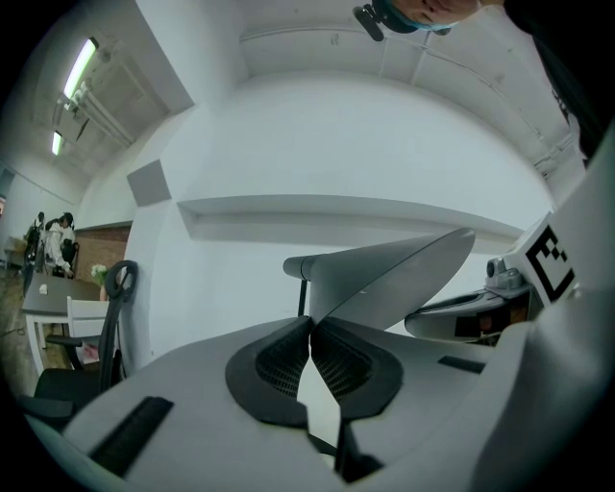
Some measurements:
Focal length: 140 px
I'd like the distance from the camera to the spot at pixel [209, 173]. Report lengths in millimetres. Return JSON. Answer: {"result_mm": 577}
I want the one farther from the camera, the spot at pixel [332, 377] or the spot at pixel [289, 119]. Return JSON. Answer: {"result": "spot at pixel [289, 119]"}
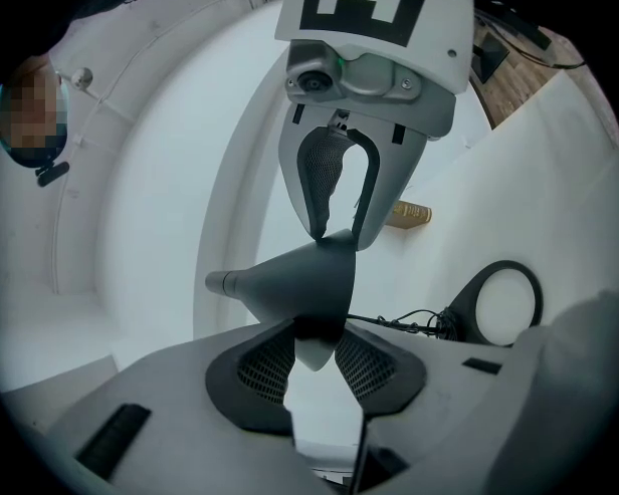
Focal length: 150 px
I'd like the distance from the camera to the spot at pixel [351, 172]. Report lengths in millimetres. Return JSON. Answer: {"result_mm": 550}
I want the one farther from the camera, the spot at pixel [450, 228] or the spot at pixel [433, 262]. Return JSON. Answer: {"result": "spot at pixel [433, 262]"}
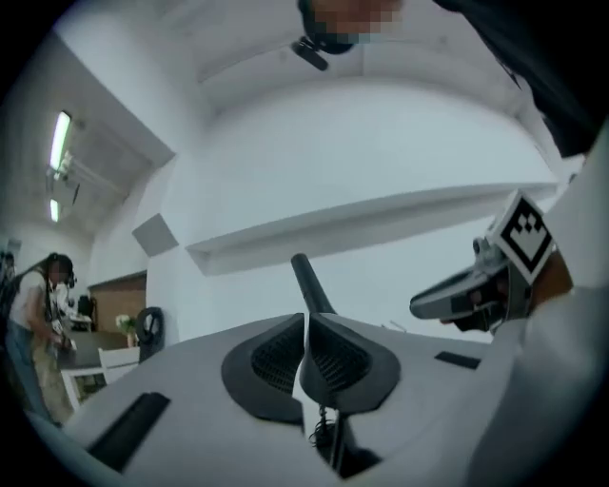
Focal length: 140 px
I'd like the distance from the camera to the spot at pixel [203, 150]. Report lengths in millimetres. Return JSON. Answer: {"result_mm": 936}
I want the one farther from the camera, the spot at pixel [375, 116] or the spot at pixel [208, 317]. Return JSON. Answer: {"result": "spot at pixel [375, 116]"}
